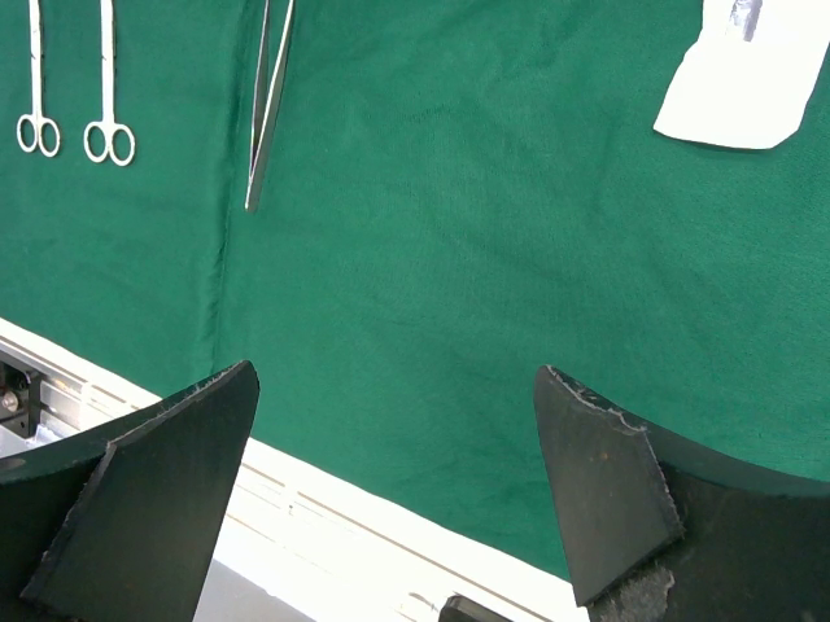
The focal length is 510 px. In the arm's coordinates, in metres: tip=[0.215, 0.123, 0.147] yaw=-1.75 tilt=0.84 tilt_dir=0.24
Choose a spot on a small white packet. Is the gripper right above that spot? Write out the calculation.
Small white packet: at (742, 87)
Where the gripper would land: (508, 319)
Error right in the image ≈ 0.097 m
Error up in the image ≈ 0.105 m
Image right, in the arm's axes = (cos(yaw), sin(yaw)) = (cos(-1.75), sin(-1.75)) = (-0.178, -0.984)
Image up, in the arm's axes = (-sin(yaw), cos(yaw)) = (0.984, -0.178)
Move = error right × image right + error up × image up = 0.097 × (-0.178, -0.984) + 0.105 × (0.984, -0.178) = (0.086, -0.114) m
Goal = tip + move = (0.215, 0.123) + (0.086, -0.114) = (0.301, 0.009) m
Length of the move = √(0.086² + (-0.114)²) = 0.143 m
Lined up (within 0.02 m)? 0.143 ≥ 0.02, so no
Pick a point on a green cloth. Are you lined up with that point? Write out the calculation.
Green cloth: at (476, 219)
Where the gripper would land: (508, 319)
Error right in the image ≈ -0.019 m
Error up in the image ≈ 0.053 m
Image right, in the arm's axes = (cos(yaw), sin(yaw)) = (cos(-1.75), sin(-1.75)) = (-0.178, -0.984)
Image up, in the arm's axes = (-sin(yaw), cos(yaw)) = (0.984, -0.178)
Move = error right × image right + error up × image up = -0.019 × (-0.178, -0.984) + 0.053 × (0.984, -0.178) = (0.056, 0.009) m
Goal = tip + move = (0.215, 0.123) + (0.056, 0.009) = (0.271, 0.132) m
Length of the move = √(0.056² + 0.009²) = 0.057 m
Lined up (within 0.02 m)? 0.057 ≥ 0.02, so no
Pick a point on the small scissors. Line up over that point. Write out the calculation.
Small scissors: at (105, 126)
Where the gripper would land: (508, 319)
Error right in the image ≈ -0.301 m
Error up in the image ≈ 0.123 m
Image right, in the arm's axes = (cos(yaw), sin(yaw)) = (cos(-1.75), sin(-1.75)) = (-0.178, -0.984)
Image up, in the arm's axes = (-sin(yaw), cos(yaw)) = (0.984, -0.178)
Move = error right × image right + error up × image up = -0.301 × (-0.178, -0.984) + 0.123 × (0.984, -0.178) = (0.175, 0.274) m
Goal = tip + move = (0.215, 0.123) + (0.175, 0.274) = (0.390, 0.397) m
Length of the move = √(0.175² + 0.274²) = 0.325 m
Lined up already (within 0.02 m)? 0.325 ≥ 0.02, so no
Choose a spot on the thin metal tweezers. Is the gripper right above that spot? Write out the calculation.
Thin metal tweezers: at (266, 96)
Where the gripper would land: (508, 319)
Error right in the image ≈ -0.152 m
Error up in the image ≈ 0.128 m
Image right, in the arm's axes = (cos(yaw), sin(yaw)) = (cos(-1.75), sin(-1.75)) = (-0.178, -0.984)
Image up, in the arm's axes = (-sin(yaw), cos(yaw)) = (0.984, -0.178)
Move = error right × image right + error up × image up = -0.152 × (-0.178, -0.984) + 0.128 × (0.984, -0.178) = (0.153, 0.127) m
Goal = tip + move = (0.215, 0.123) + (0.153, 0.127) = (0.368, 0.250) m
Length of the move = √(0.153² + 0.127²) = 0.199 m
Lined up (within 0.02 m)? 0.199 ≥ 0.02, so no
